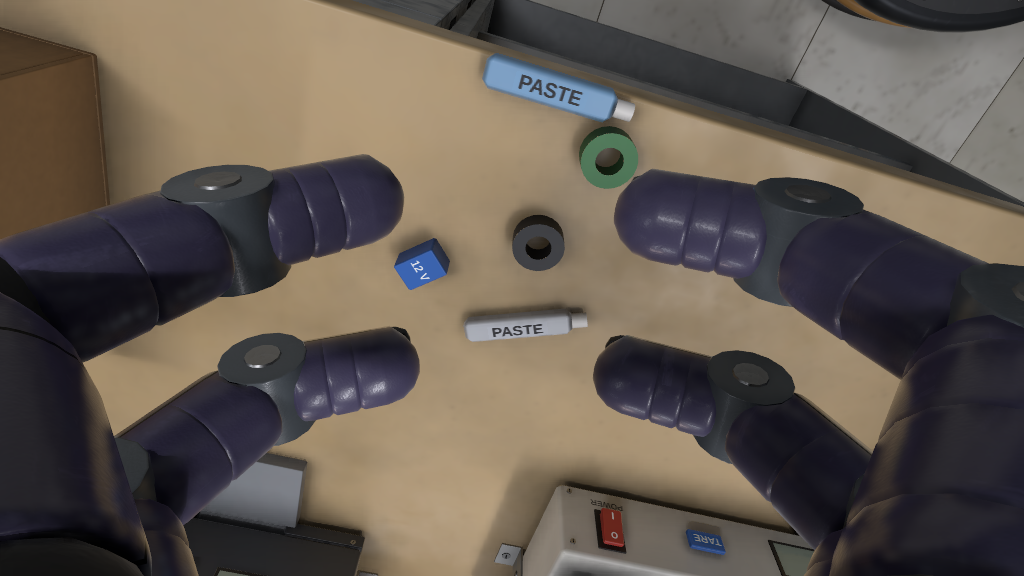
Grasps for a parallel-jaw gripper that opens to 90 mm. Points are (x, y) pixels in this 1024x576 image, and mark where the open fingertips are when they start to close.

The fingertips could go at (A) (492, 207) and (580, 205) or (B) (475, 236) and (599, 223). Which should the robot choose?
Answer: B

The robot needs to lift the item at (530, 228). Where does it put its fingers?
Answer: [[495, 241], [580, 238]]

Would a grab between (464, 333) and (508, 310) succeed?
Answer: No

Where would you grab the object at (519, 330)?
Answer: [[521, 296], [527, 341]]

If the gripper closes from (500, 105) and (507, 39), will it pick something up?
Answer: Yes

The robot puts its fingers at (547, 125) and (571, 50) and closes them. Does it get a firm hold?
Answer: Yes

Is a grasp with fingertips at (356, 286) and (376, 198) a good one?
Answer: No

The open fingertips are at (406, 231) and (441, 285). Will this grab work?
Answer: Yes

